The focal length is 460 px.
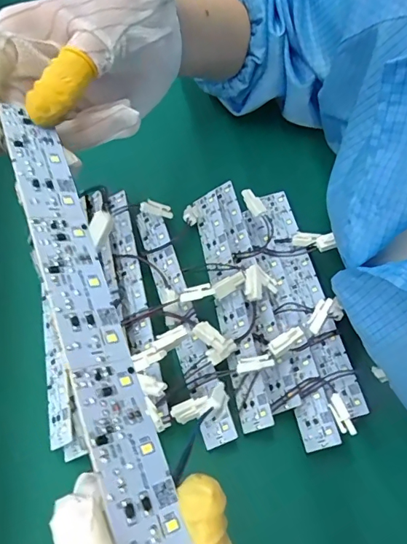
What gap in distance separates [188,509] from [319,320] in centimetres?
18.6

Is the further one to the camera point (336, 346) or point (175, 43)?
point (336, 346)

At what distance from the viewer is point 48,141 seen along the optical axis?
8.23 inches

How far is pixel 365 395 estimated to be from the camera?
321 millimetres

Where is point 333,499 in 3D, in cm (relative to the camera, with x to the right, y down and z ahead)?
(8.7, 15.1, 30.7)

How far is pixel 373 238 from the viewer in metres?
0.255

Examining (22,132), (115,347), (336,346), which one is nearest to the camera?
(115,347)

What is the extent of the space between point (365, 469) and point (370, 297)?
4.92 inches

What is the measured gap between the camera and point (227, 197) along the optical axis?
39.2 cm

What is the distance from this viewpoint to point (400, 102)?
0.795ft

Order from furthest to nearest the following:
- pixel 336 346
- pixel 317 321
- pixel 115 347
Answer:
pixel 336 346
pixel 317 321
pixel 115 347

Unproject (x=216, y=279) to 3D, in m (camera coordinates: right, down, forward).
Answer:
(0.010, 0.006, 0.360)

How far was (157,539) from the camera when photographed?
0.458 feet

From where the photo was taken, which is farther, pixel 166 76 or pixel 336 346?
pixel 336 346

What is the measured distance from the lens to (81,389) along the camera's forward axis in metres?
0.154

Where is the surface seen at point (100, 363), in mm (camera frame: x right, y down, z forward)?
(-36, 32, 162)

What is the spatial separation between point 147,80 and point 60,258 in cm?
15.4

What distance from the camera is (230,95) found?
16.47 inches

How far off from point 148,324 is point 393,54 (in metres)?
0.242

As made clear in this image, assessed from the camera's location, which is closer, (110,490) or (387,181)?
(110,490)

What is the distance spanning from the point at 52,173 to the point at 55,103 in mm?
34

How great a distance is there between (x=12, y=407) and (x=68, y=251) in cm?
26.3

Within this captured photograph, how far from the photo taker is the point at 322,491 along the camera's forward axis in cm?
31.0
